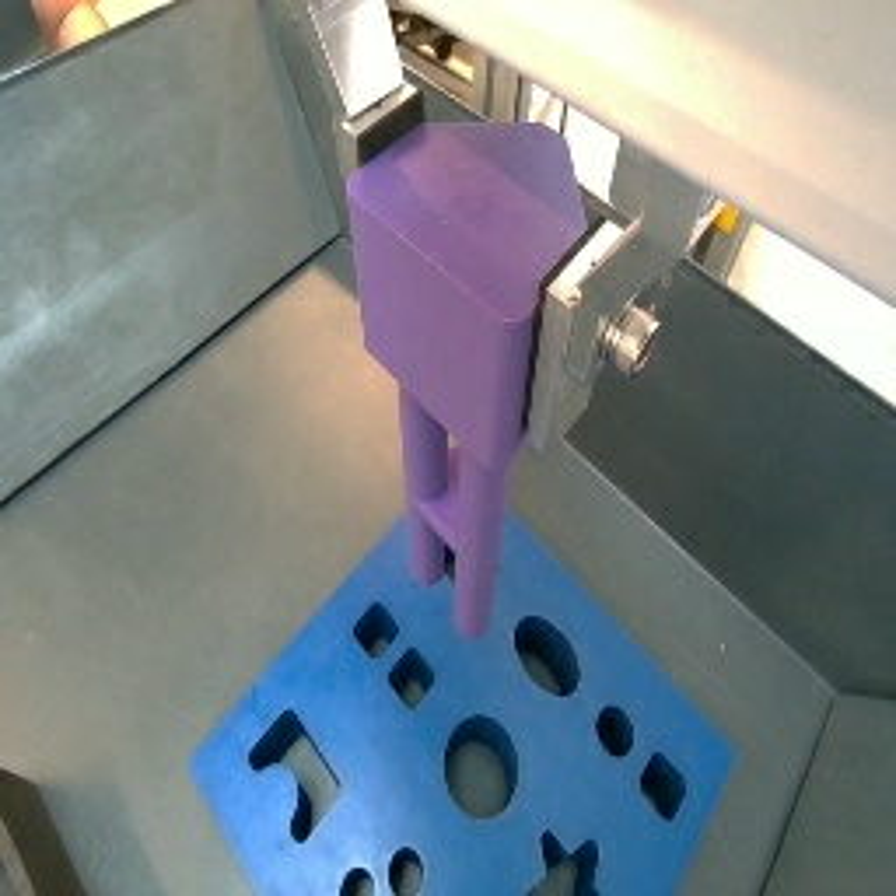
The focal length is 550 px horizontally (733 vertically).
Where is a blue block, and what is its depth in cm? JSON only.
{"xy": [603, 764], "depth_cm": 32.1}
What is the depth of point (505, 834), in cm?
30.4
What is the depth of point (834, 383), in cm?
29.3
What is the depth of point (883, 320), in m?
0.865
